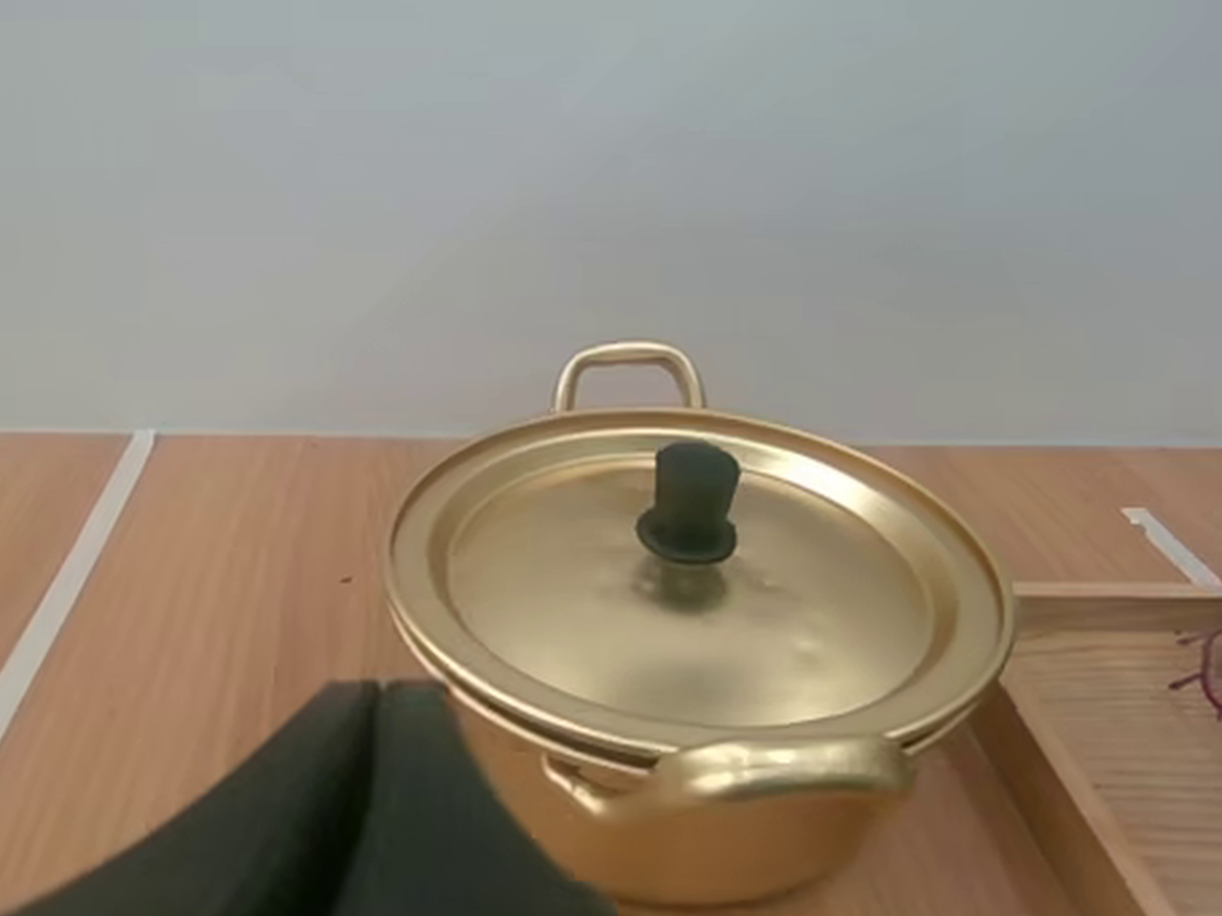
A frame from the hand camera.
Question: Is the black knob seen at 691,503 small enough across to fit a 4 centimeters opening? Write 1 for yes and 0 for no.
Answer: 1

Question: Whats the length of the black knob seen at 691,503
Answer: approximately 3.4 centimeters

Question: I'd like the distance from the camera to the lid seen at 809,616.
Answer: approximately 27.0 centimeters

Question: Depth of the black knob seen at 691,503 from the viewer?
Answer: approximately 27.8 centimeters

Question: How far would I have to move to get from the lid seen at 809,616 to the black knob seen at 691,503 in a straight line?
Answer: approximately 4.2 centimeters

